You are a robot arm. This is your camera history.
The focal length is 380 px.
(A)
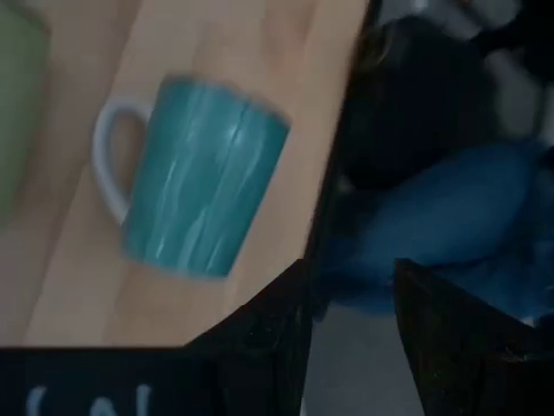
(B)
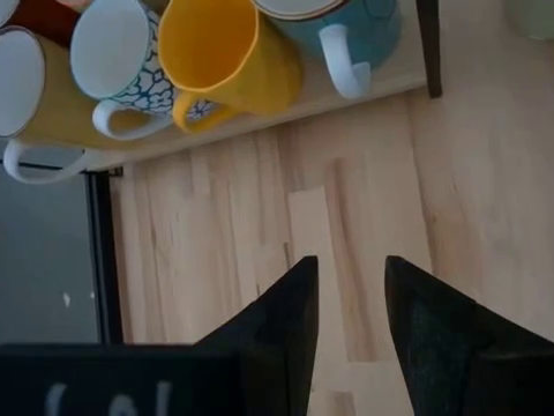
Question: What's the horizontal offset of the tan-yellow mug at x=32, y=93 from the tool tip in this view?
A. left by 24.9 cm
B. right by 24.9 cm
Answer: A

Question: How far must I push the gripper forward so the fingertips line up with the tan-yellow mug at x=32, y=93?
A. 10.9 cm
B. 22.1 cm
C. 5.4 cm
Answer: B

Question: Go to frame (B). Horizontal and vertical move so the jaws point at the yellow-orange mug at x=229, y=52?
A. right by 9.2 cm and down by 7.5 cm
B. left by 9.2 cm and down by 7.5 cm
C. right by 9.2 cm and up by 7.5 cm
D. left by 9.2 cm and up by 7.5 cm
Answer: D

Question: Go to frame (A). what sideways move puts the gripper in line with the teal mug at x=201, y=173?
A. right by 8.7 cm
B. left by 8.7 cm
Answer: B

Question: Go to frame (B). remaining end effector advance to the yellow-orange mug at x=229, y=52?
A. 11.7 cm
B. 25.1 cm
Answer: B

